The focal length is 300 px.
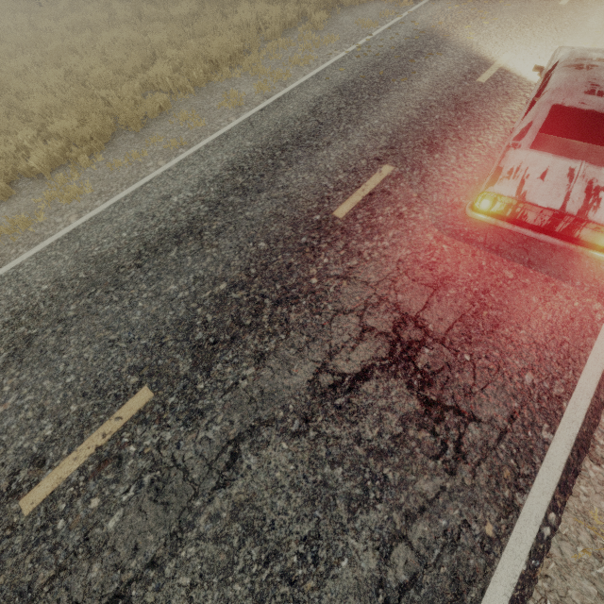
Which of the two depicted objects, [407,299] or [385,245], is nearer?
[407,299]

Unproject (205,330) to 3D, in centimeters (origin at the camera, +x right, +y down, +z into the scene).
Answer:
(-122, 36, 381)

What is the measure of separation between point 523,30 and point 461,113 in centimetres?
429

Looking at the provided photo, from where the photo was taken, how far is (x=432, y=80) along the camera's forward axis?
6625mm

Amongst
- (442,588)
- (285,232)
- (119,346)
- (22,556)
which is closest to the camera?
(442,588)

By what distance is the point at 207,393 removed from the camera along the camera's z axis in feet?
11.1

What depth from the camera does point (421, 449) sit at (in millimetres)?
2994

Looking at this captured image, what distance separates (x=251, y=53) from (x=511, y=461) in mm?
11206

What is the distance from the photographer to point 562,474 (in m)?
2.87

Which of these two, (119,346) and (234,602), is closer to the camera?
(234,602)

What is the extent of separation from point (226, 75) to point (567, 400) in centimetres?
988

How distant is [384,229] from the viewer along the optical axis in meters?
4.46

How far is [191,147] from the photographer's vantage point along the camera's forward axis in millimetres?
6445

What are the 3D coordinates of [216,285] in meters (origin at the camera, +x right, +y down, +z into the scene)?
(-1.18, -0.23, 4.17)

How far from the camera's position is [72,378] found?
3.62 meters

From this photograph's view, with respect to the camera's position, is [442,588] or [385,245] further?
[385,245]

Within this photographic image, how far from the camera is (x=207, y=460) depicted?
305 centimetres

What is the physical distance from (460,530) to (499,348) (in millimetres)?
1899

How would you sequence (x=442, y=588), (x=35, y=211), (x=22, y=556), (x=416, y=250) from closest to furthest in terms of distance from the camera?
(x=442, y=588) < (x=22, y=556) < (x=416, y=250) < (x=35, y=211)

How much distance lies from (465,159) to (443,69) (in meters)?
3.35

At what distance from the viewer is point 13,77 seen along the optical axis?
326 inches

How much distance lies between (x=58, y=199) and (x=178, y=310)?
426 centimetres

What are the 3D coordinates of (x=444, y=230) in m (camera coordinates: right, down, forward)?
(2.06, -1.03, 4.38)
